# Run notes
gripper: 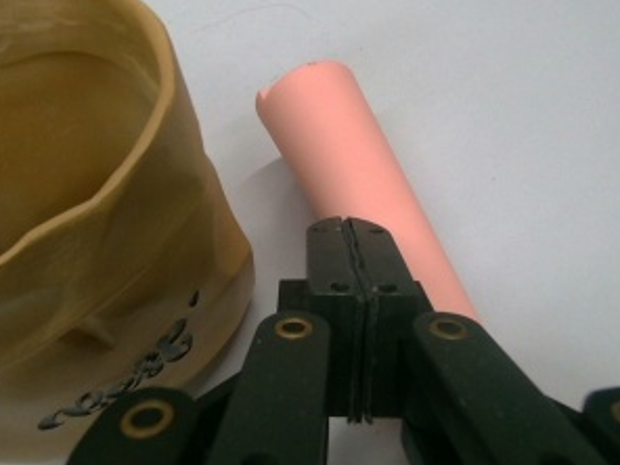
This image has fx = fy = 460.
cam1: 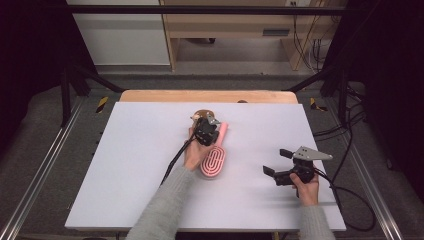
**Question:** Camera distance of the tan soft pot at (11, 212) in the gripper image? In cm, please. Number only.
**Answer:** 11.7

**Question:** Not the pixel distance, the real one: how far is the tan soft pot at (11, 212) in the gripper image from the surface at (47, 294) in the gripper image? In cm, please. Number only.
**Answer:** 7.3

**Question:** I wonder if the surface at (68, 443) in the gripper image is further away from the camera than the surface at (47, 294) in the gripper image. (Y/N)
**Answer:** Y.

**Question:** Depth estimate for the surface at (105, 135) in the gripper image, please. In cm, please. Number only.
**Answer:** 11.2

